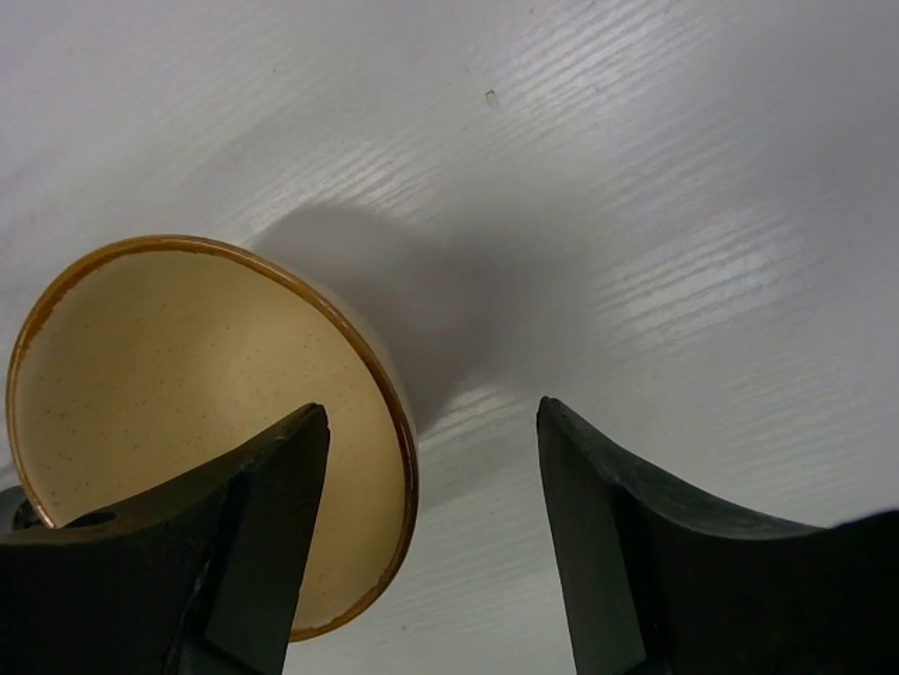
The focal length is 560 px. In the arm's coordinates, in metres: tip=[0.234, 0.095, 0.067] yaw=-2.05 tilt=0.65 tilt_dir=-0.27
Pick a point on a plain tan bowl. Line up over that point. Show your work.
Plain tan bowl: at (169, 408)
Going straight down, the gripper lands at: (432, 413)
Offset right in the image ≈ -0.091 m
Offset up in the image ≈ -0.009 m
Image right, in the arm's axes = (cos(yaw), sin(yaw)) = (cos(-2.05), sin(-2.05)) = (-0.461, -0.887)
Image up, in the arm's axes = (-sin(yaw), cos(yaw)) = (0.887, -0.461)
Move = offset right * image right + offset up * image up = -0.091 * (-0.461, -0.887) + (-0.009) * (0.887, -0.461) = (0.034, 0.085) m
Target = tip + move = (0.234, 0.095) + (0.034, 0.085) = (0.268, 0.180) m
Length of the move = sqrt(0.034^2 + 0.085^2) = 0.092 m
Lined up before moving (within 0.02 m)? 0.092 >= 0.02, so no
